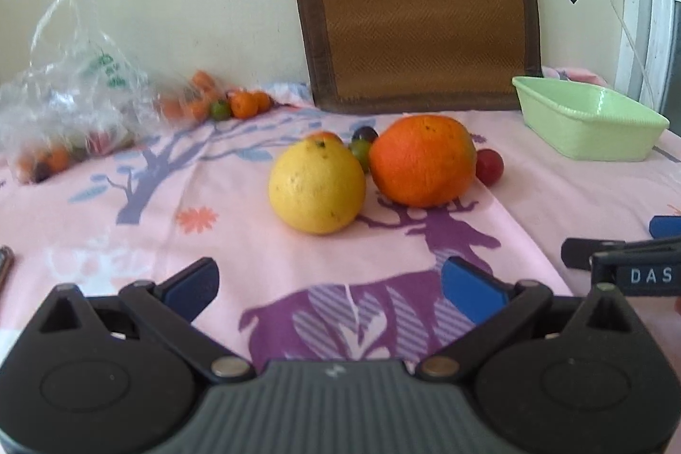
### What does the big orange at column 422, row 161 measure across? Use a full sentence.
A gripper closing on the big orange at column 422, row 161 needs an opening of about 2.9 in.

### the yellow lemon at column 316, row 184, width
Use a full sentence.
Edge to edge, the yellow lemon at column 316, row 184 spans 2.4 in.

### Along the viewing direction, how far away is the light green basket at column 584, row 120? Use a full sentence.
The scene depth at the light green basket at column 584, row 120 is 10.8 in.

